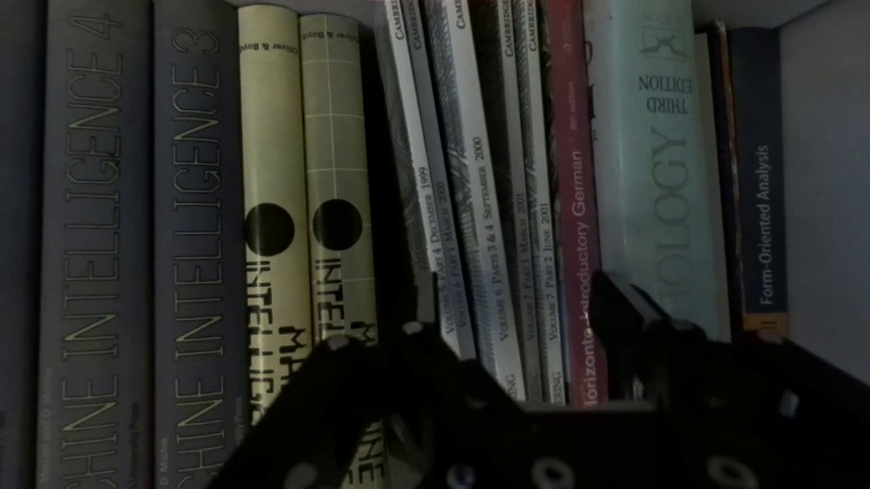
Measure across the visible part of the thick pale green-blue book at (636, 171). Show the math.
Physical span ~ 4.3 cm
Endpoints: (595, 176), (704, 164)
Span in pixels = sqrt((704 - 595)**2 + (176 - 164)**2) = 110 px
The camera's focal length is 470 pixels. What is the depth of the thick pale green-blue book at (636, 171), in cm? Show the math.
Depth = focal length * physical span / span in pixels = 470 * 4.3 / 110 = 18.4 cm
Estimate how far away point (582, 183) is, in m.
0.184
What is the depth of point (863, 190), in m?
0.189
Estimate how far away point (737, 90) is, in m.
0.218
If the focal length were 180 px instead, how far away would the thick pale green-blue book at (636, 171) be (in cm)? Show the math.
Depth = focal length * physical span / span in pixels = 180 * 4.3 / 110 = 7.0 cm
